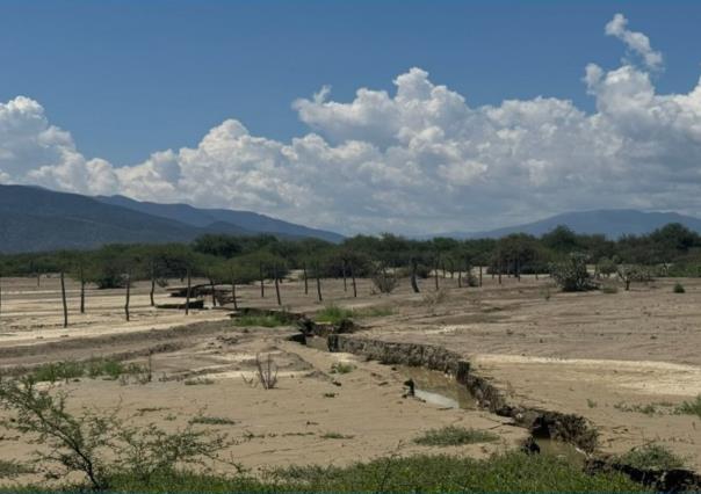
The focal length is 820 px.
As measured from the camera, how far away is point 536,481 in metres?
9.41

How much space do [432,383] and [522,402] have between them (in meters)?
6.58

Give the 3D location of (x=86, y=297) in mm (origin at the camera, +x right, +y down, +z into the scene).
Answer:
(-20093, 3842, 62188)

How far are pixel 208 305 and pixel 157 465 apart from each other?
4361 cm

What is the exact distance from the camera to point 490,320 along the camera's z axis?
114 feet

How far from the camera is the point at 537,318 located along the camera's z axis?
34781mm

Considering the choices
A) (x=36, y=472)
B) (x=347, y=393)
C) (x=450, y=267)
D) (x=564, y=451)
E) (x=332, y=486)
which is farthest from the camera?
(x=450, y=267)

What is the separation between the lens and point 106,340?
31.7m

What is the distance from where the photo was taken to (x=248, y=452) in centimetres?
1270

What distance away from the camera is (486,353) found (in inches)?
945

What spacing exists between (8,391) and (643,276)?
54.4 m

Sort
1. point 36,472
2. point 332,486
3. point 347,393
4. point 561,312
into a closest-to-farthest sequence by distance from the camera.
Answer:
point 332,486 → point 36,472 → point 347,393 → point 561,312

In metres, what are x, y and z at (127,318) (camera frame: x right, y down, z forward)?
(-11.00, 3.52, 40.25)

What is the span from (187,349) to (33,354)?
5346mm

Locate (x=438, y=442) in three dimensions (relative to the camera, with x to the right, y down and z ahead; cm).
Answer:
(138, 308, 1285)

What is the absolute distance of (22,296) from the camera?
214 feet

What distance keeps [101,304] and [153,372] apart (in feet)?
108

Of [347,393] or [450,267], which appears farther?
[450,267]

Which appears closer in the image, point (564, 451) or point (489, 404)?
point (564, 451)

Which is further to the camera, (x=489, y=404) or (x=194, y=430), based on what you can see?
(x=489, y=404)

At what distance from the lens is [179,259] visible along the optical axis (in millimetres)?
78312

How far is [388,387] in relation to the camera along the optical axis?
19.5 m

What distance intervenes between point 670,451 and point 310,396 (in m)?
9.03
